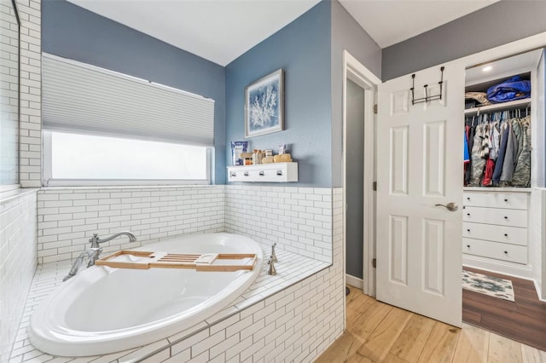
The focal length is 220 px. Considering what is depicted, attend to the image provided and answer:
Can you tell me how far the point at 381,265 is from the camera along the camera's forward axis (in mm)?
2086

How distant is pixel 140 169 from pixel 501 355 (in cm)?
312

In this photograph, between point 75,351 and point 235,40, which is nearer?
point 75,351

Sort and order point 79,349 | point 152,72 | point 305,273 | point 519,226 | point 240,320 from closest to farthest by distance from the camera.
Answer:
point 79,349 → point 240,320 → point 305,273 → point 152,72 → point 519,226

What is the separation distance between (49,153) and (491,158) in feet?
15.0

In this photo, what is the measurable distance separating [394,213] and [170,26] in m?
2.61

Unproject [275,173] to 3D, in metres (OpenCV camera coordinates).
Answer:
(0.03, -0.07, 1.87)

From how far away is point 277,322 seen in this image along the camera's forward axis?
1.23 meters

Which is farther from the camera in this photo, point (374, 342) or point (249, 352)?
point (374, 342)

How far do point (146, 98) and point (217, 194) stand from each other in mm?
1186

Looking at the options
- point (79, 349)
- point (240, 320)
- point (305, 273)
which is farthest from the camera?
point (305, 273)

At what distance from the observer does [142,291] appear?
61.2 inches

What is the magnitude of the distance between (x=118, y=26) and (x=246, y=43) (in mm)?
1114

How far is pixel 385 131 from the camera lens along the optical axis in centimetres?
206

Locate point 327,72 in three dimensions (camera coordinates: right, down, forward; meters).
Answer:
(0.41, -0.82, 1.66)

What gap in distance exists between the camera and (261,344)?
115cm

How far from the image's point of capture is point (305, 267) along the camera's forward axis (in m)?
1.57

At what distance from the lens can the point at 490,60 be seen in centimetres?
167

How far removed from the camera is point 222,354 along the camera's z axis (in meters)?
0.99

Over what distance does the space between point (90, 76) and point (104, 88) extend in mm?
116

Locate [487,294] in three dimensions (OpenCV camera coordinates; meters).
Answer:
(2.13, 1.12, 2.20)

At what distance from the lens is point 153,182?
2.20m

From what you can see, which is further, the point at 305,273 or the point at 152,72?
the point at 152,72
